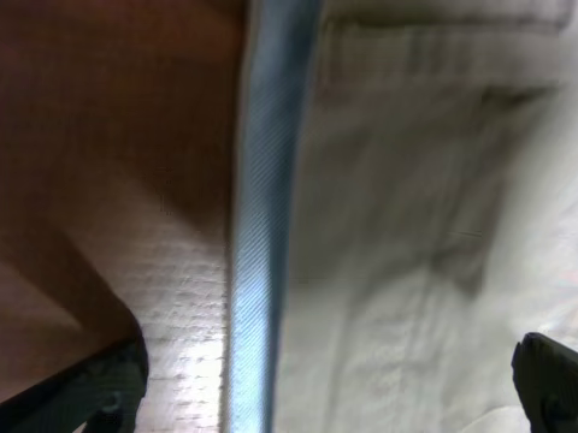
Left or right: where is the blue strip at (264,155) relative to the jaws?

left

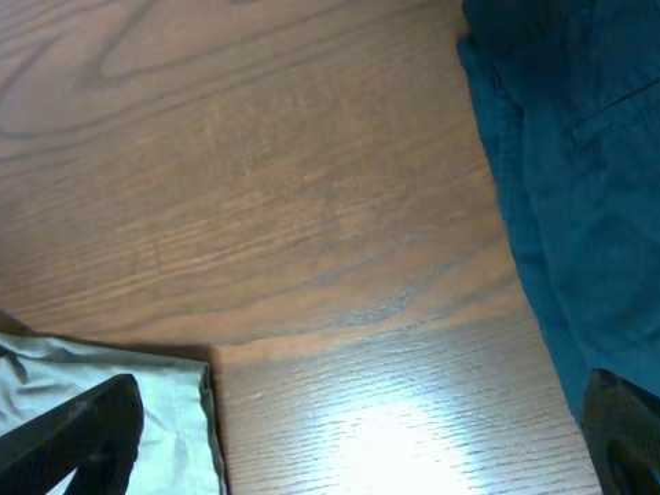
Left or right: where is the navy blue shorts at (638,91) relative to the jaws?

right

